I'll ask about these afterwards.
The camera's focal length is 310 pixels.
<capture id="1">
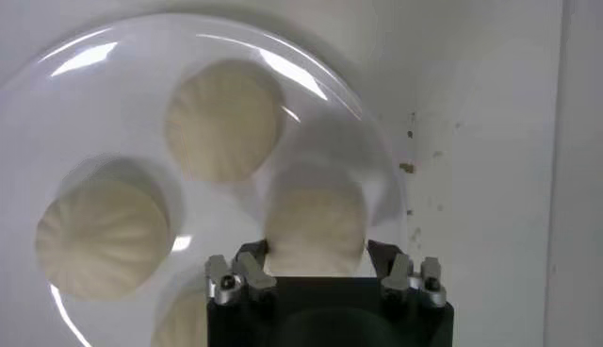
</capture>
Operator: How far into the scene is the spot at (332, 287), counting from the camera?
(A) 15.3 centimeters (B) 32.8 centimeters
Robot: (A) 15.3 centimeters
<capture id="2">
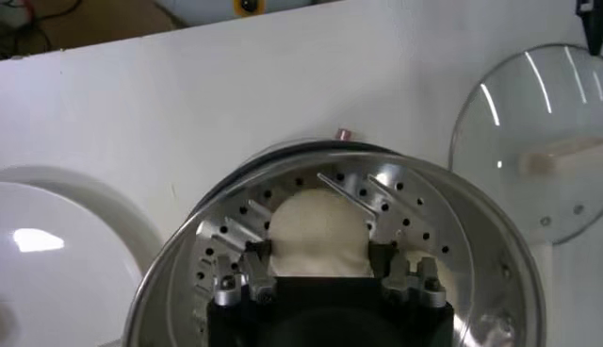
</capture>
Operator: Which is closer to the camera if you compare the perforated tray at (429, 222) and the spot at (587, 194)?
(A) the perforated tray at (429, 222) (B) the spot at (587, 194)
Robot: (A) the perforated tray at (429, 222)
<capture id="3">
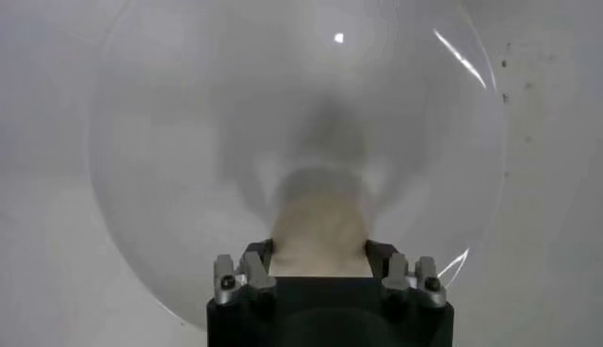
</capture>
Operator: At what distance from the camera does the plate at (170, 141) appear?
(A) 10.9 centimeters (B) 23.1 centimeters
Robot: (B) 23.1 centimeters
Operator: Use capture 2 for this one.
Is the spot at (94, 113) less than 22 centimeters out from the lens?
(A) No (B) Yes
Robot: (A) No
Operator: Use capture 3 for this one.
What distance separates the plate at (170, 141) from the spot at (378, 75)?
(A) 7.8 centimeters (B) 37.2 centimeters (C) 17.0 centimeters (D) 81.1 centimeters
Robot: (C) 17.0 centimeters
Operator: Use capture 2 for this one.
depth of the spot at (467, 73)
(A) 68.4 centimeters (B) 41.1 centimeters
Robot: (B) 41.1 centimeters
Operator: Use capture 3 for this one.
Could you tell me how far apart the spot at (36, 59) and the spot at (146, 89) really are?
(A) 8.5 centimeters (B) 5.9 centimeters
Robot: (A) 8.5 centimeters
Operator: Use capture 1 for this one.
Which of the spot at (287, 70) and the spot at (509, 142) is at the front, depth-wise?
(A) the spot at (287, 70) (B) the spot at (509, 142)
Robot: (A) the spot at (287, 70)
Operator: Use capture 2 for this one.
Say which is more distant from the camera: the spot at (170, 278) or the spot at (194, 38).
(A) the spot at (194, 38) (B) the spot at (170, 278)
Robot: (A) the spot at (194, 38)
